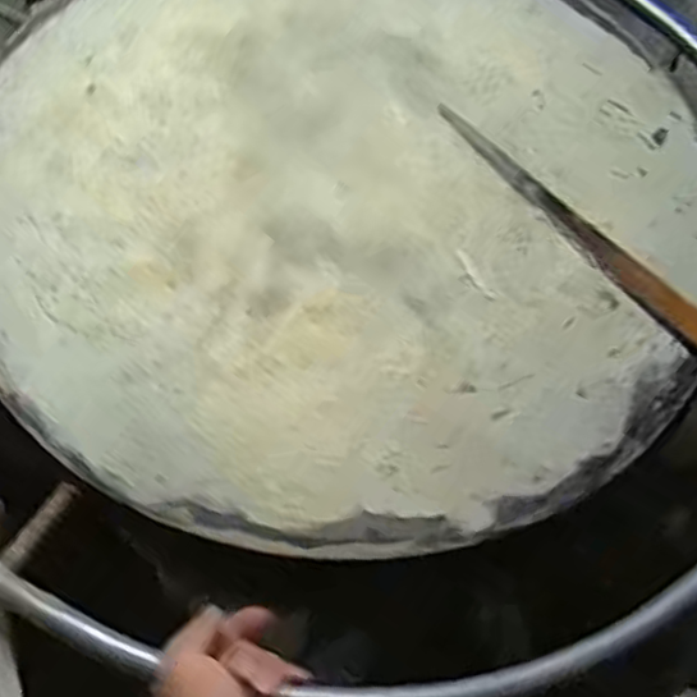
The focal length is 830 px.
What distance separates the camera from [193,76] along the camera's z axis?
28.12 inches

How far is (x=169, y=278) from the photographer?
62.4 centimetres

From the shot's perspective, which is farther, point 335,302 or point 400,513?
point 335,302

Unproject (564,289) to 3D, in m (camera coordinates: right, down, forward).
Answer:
(0.164, -0.046, 0.657)

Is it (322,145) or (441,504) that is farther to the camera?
(322,145)

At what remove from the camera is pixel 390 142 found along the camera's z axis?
0.704 meters

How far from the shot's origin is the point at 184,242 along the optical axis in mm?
638

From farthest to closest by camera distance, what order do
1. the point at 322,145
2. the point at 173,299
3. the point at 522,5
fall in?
1. the point at 522,5
2. the point at 322,145
3. the point at 173,299

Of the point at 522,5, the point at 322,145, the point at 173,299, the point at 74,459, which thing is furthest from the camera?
the point at 522,5

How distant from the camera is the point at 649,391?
0.623m

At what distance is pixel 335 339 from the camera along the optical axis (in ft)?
2.015

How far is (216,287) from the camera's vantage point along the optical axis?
624mm

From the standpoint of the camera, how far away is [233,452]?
0.574 meters

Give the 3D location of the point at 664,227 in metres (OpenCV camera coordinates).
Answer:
(0.253, -0.100, 0.699)

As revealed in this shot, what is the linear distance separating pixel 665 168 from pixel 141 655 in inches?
22.19

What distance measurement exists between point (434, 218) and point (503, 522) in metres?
0.246

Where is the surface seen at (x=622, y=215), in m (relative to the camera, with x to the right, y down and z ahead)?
(0.220, -0.109, 0.697)

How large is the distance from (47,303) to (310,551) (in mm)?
267

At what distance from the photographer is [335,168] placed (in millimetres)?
682

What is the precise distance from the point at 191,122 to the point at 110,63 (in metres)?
0.105

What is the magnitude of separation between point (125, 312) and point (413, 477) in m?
0.242

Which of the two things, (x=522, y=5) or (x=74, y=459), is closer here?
(x=74, y=459)

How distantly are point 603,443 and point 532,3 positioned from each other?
44.0 cm
